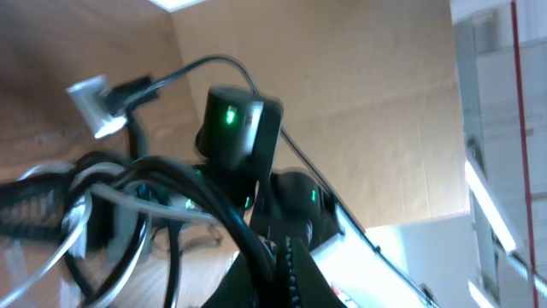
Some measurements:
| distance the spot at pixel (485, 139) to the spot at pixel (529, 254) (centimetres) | 133.0 |
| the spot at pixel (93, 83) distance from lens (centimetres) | 19.9 |
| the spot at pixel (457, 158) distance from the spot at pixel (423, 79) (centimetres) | 26.3 |
